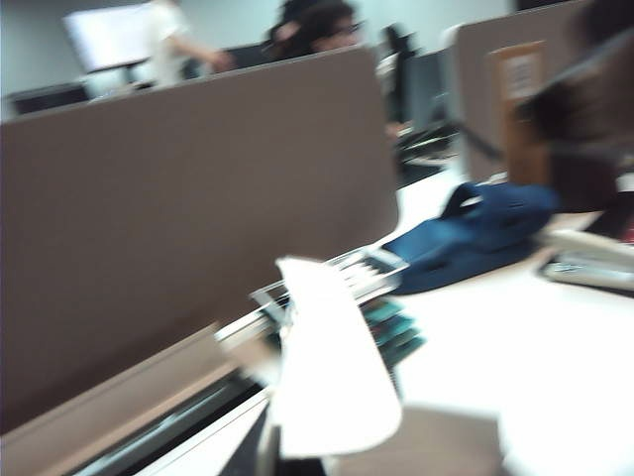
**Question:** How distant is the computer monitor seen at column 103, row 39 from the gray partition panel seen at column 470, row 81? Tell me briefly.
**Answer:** About 135.4 inches, straight-line.

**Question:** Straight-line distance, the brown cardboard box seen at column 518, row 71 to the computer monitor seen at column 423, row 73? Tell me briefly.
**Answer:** About 16.4 inches apart.

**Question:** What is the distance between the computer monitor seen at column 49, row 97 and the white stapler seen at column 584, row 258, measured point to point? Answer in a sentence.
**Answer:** That's roughly 139.7 inches.

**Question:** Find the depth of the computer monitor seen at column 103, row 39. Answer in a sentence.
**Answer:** I'd say 135.0 inches.

